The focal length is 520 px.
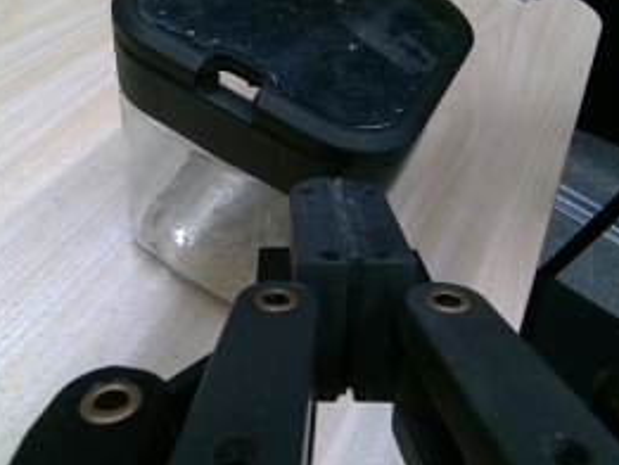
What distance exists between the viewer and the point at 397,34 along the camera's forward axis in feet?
0.40

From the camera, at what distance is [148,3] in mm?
106

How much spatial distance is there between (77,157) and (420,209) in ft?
0.45

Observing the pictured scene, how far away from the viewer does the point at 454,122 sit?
25.4 centimetres

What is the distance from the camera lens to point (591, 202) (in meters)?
1.18

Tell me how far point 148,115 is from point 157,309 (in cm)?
7.1

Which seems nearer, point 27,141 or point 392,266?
point 392,266

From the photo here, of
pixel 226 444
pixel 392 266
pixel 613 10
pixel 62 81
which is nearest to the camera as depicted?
pixel 226 444

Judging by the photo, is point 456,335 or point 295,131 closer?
point 456,335

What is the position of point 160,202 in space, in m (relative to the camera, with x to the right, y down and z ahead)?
(-0.042, -0.008, 0.143)

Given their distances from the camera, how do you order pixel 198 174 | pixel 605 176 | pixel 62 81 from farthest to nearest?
pixel 605 176 > pixel 62 81 > pixel 198 174

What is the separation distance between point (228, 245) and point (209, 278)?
0.080ft

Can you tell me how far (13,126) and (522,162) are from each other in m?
0.22

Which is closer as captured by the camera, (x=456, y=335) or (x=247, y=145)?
(x=456, y=335)

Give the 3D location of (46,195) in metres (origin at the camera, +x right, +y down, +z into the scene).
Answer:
(-0.092, -0.013, 0.177)

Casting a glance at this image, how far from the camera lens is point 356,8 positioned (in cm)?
12.3

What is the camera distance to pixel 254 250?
13.4cm

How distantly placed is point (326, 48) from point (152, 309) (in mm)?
99

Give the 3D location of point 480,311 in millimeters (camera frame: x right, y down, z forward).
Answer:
(24, 11, 73)

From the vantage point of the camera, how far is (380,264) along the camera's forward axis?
0.08 meters

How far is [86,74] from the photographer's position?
0.21 m

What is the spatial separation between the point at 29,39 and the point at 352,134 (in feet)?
0.62

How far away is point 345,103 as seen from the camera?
0.10 m
